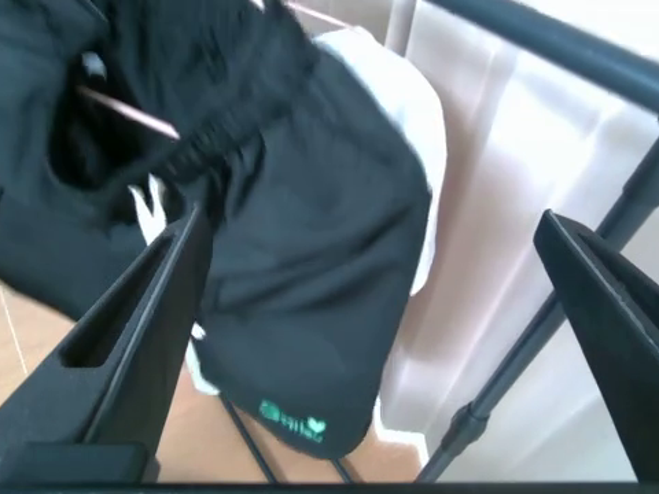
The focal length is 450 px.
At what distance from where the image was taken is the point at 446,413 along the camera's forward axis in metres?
1.086

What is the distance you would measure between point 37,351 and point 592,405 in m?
1.390

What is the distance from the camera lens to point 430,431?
3.946 ft

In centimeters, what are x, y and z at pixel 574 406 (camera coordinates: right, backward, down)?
(43.2, -75.8, 28.2)

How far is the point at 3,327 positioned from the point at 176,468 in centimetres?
69.4

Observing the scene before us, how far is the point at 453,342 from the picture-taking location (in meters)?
0.924

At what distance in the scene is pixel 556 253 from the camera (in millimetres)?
136

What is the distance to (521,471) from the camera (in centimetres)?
100.5

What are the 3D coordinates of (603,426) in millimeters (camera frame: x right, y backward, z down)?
(467, -729, 306)

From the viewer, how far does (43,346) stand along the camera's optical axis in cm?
127.9

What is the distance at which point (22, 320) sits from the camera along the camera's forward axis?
4.378ft

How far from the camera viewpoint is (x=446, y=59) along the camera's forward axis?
0.565 m

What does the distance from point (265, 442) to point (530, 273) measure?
2.706ft

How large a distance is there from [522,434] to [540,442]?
38 mm

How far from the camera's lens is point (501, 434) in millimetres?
979

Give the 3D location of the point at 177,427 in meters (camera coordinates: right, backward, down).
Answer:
(-0.401, -1.166, 0.478)
